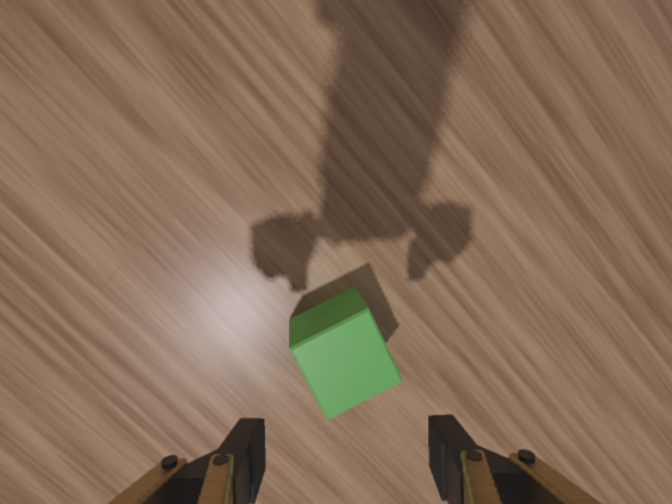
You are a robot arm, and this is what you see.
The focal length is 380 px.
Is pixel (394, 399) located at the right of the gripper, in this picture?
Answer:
yes
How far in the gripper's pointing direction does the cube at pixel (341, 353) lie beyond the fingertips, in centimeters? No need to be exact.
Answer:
7
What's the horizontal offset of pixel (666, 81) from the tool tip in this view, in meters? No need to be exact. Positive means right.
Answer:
+0.22
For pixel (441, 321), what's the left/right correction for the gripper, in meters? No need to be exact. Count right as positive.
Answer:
+0.07
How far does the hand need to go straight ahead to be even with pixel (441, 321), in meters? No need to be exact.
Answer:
0.12
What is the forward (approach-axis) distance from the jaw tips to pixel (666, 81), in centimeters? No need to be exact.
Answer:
13
